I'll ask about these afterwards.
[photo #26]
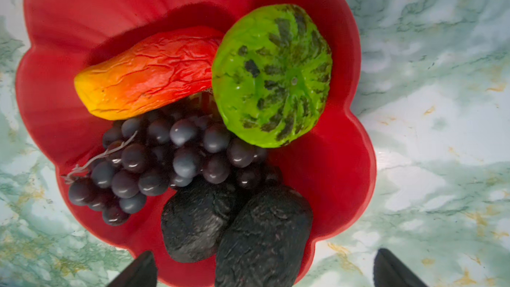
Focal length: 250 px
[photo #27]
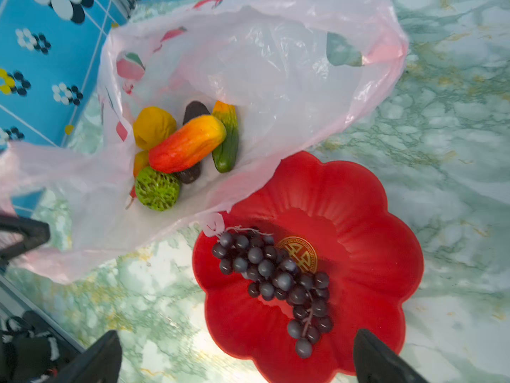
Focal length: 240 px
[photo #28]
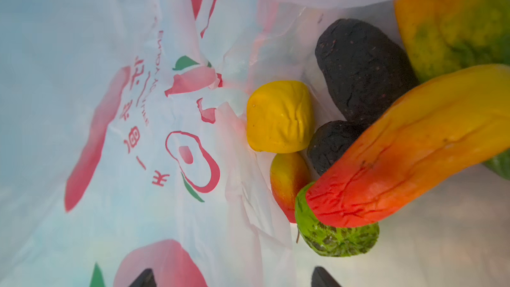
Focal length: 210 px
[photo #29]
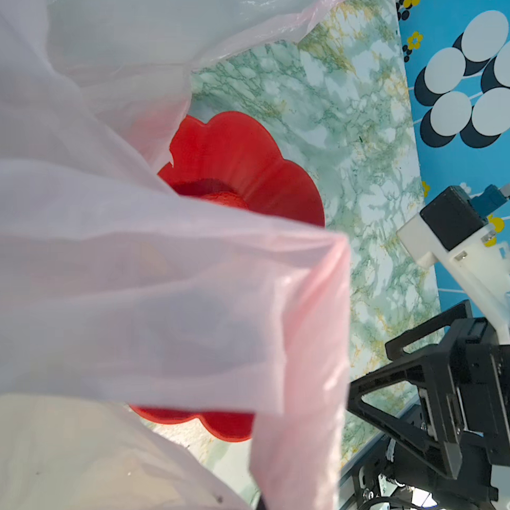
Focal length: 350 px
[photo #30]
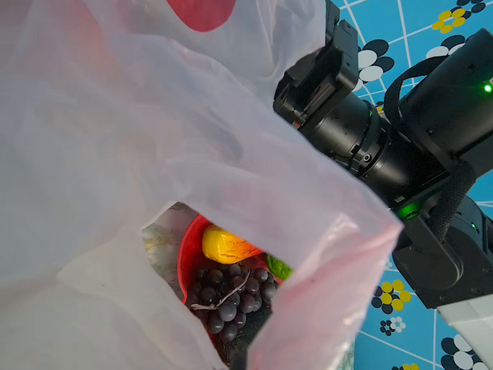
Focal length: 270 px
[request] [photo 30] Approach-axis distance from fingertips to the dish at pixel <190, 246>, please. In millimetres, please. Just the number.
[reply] 174
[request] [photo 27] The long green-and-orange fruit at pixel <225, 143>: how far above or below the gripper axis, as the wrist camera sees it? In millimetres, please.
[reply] 8 up
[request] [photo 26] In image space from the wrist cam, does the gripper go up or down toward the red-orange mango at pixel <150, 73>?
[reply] up
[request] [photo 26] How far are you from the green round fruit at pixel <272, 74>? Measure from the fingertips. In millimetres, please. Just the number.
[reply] 75
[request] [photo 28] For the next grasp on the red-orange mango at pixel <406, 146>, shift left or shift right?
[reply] right
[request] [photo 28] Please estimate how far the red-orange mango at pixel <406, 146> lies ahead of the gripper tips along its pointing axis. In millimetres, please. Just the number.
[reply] 34
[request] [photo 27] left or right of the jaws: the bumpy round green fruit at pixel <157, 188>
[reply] left
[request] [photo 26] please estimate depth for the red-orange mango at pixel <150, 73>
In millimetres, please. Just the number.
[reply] 156
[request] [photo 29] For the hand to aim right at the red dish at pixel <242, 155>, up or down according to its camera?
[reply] up
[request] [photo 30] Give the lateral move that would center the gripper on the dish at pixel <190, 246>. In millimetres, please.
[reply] 56 left
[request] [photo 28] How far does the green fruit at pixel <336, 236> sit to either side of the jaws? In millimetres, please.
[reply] 88 right
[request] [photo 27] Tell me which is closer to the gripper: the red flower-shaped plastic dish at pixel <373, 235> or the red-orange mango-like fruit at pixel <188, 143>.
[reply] red flower-shaped plastic dish
